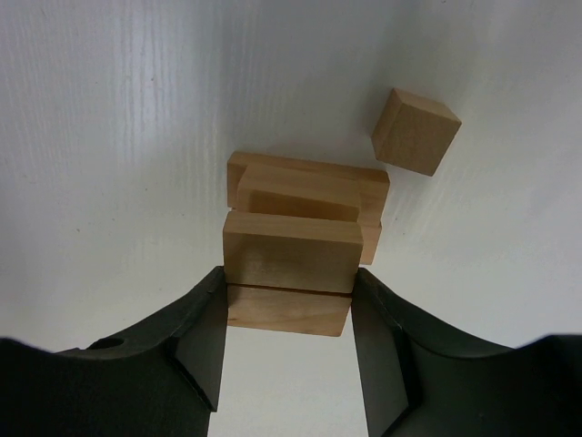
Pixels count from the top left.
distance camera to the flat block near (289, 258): 13.1cm.
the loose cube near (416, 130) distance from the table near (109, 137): 14.3cm.
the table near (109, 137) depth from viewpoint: 17.4cm.
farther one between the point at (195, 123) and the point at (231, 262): The point at (195, 123).
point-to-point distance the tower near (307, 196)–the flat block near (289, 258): 2.8cm.
